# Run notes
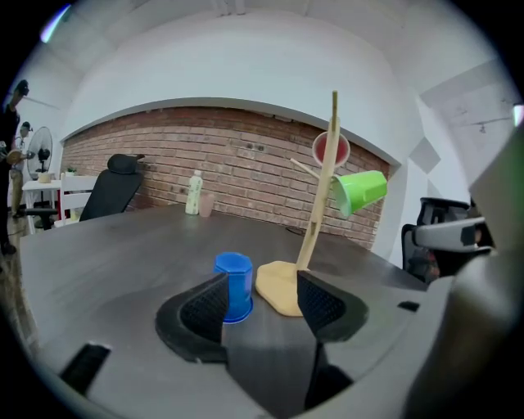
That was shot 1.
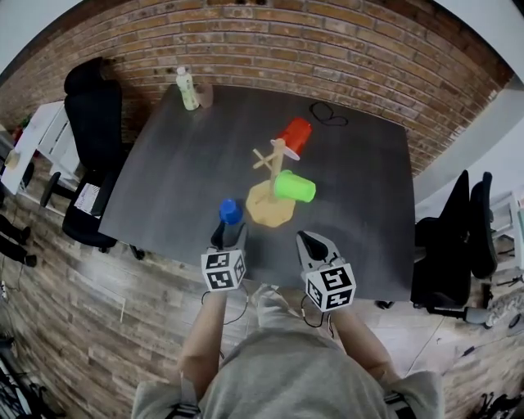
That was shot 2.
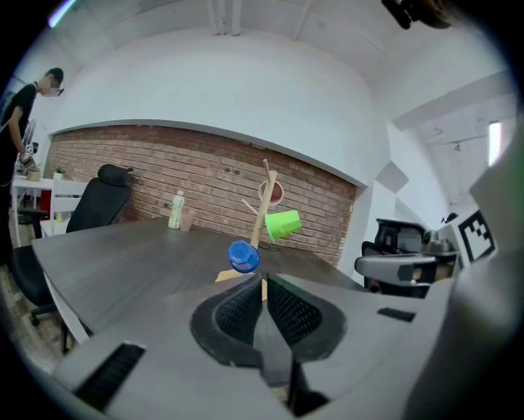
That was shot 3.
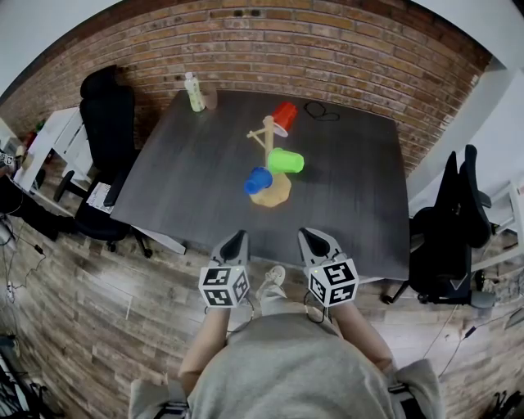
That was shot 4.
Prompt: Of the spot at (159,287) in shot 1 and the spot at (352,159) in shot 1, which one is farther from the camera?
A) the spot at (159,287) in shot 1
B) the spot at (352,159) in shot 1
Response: B

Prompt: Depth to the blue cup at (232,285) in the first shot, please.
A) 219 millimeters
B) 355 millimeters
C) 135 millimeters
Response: C

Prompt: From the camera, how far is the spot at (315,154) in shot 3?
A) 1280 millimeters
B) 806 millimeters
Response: B

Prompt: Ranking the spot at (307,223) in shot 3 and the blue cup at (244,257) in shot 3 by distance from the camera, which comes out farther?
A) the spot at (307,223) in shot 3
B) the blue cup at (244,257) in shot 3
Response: A

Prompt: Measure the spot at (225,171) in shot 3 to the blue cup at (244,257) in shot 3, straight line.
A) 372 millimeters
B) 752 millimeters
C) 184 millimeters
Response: B

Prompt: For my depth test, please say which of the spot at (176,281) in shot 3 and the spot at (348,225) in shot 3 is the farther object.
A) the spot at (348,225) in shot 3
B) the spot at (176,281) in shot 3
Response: A

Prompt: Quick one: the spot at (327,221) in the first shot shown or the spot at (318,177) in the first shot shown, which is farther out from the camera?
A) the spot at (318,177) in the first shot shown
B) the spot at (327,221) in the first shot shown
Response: B

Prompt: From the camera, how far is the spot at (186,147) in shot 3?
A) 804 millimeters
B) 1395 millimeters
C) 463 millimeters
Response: A

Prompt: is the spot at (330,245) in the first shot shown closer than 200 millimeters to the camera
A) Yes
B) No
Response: B

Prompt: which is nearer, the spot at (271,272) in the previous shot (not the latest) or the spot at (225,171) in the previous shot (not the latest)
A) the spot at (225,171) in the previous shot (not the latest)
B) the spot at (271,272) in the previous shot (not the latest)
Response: B

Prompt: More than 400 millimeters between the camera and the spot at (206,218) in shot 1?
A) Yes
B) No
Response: A

